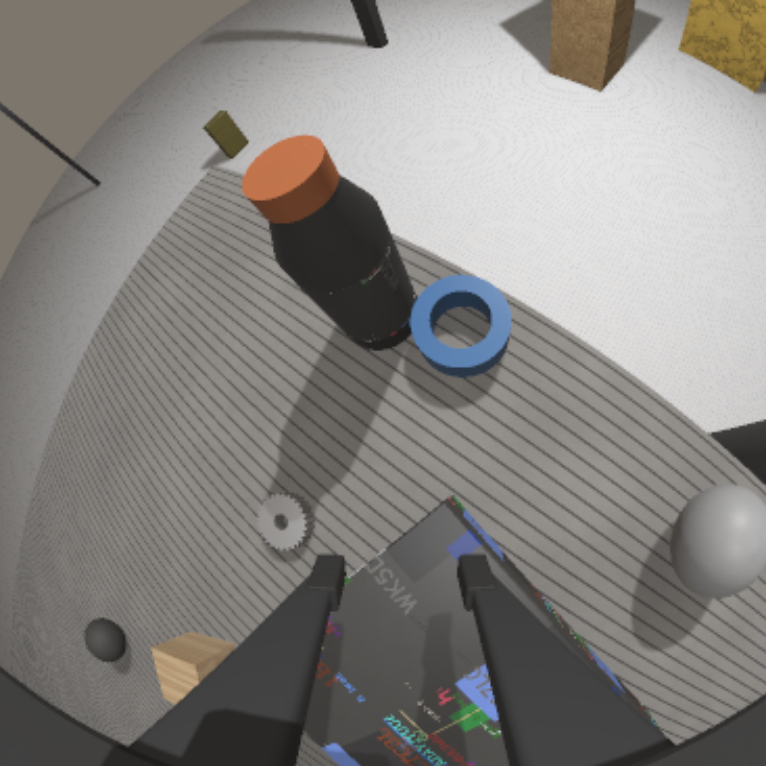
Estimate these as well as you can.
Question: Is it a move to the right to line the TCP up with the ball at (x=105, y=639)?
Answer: No.

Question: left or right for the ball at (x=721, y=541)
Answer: Easy: right.

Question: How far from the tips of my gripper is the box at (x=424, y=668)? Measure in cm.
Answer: That's about 7 cm.

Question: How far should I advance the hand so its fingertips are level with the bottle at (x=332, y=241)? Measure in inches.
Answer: Close to 1 in.

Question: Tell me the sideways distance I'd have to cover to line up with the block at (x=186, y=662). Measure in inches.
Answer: Looks like 5 in left.

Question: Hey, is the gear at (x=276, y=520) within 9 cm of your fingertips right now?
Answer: No.

